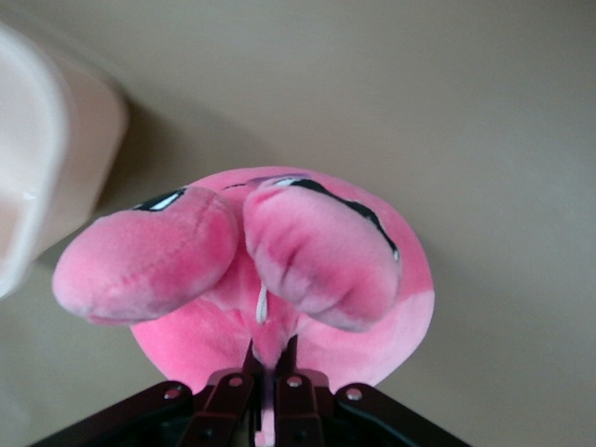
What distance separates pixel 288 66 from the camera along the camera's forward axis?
0.366 meters

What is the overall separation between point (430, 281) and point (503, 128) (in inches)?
9.89

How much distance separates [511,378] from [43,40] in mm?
683

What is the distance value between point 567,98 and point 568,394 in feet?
1.258

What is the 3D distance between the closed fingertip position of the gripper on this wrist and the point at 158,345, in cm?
5.8

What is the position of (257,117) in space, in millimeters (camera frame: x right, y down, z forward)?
(-46, -114, 384)

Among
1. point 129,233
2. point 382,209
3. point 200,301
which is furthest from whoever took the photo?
point 382,209

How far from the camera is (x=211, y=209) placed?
13.3cm

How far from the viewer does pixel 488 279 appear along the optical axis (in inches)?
16.92

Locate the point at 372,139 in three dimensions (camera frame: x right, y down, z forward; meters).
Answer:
(0.076, -0.091, 0.384)

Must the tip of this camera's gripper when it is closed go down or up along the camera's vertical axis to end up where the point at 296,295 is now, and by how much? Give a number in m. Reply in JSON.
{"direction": "up", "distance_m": 0.036}

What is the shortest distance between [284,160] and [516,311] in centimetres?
33.8

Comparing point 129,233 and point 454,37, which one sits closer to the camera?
point 129,233

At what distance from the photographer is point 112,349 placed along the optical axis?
49.8cm

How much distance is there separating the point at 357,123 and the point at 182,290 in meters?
0.306

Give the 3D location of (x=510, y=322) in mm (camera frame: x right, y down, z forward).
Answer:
(263, 122, 447)

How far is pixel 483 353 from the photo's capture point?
46.4 cm

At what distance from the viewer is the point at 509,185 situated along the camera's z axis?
392 millimetres

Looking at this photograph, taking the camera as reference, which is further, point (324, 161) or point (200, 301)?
point (324, 161)

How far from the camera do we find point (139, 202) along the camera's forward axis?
0.424 meters

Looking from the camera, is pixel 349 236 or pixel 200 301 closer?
pixel 349 236

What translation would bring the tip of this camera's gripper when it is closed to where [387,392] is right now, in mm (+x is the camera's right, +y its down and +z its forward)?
(131, 171, 329)

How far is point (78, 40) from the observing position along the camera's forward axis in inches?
14.50

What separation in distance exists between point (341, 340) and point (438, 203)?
0.289 m

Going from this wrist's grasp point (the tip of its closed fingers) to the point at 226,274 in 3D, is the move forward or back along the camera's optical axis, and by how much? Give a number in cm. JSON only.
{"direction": "back", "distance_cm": 1.8}

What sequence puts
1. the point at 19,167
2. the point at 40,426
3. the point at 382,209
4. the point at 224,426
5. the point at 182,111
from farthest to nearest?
the point at 40,426, the point at 182,111, the point at 19,167, the point at 382,209, the point at 224,426

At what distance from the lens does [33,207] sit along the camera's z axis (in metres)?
0.267
